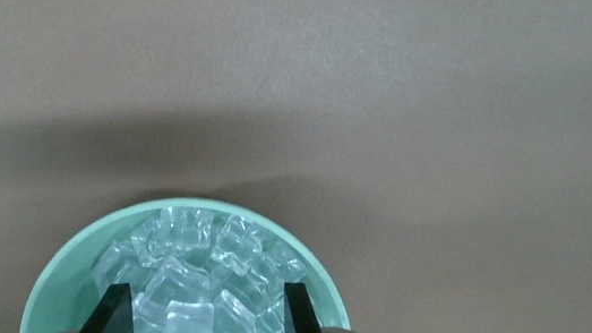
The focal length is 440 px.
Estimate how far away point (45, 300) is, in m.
0.180
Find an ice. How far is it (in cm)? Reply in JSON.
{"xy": [237, 249], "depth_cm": 19.8}
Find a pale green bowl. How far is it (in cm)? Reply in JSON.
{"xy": [63, 298], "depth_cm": 19.0}
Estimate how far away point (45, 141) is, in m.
0.220
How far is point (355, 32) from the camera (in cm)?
21.3
